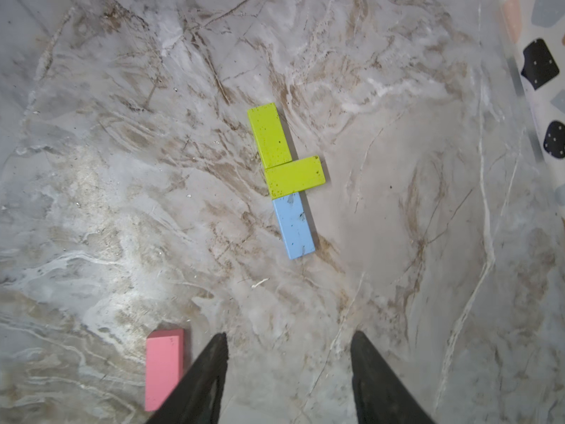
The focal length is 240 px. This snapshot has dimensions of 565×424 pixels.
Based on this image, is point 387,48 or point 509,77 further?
point 509,77

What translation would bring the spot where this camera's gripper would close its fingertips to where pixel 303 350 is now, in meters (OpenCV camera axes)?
(0.019, 0.088, 0.160)

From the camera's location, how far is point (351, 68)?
0.900 ft

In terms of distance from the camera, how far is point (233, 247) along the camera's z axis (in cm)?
25.0

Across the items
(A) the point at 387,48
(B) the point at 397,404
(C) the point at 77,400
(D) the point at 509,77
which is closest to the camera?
(B) the point at 397,404

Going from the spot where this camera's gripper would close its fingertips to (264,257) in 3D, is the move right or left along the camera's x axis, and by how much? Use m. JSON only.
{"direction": "left", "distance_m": 0.023}

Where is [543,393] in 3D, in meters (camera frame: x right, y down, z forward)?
(0.332, 0.215, 0.291)

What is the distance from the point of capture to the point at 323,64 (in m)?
0.270

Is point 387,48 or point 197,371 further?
point 387,48

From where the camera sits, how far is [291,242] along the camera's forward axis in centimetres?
24.3

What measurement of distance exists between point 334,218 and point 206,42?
223 mm

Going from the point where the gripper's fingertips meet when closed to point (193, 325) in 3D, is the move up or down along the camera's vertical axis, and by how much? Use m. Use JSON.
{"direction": "down", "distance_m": 0.056}

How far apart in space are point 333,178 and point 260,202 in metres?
0.086

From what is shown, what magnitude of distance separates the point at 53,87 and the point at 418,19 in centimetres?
40.7

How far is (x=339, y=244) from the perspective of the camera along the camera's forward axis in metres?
0.265

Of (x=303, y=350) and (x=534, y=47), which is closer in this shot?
(x=303, y=350)

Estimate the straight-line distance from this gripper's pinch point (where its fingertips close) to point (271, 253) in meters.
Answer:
0.161

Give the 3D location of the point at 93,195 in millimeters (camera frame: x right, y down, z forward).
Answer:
(-180, -15, 234)

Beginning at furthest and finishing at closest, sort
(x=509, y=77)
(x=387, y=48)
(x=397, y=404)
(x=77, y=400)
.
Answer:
1. (x=509, y=77)
2. (x=387, y=48)
3. (x=77, y=400)
4. (x=397, y=404)

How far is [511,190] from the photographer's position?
0.973 ft

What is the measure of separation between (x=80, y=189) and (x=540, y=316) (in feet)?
1.798

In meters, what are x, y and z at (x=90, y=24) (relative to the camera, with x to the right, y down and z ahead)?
(-0.190, -0.173, 0.240)

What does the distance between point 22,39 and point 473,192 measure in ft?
1.658

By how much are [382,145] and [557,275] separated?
0.952 ft

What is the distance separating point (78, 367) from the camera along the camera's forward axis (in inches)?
8.93

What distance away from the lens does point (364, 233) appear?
0.269 meters

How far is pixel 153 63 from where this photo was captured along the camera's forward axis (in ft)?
0.810
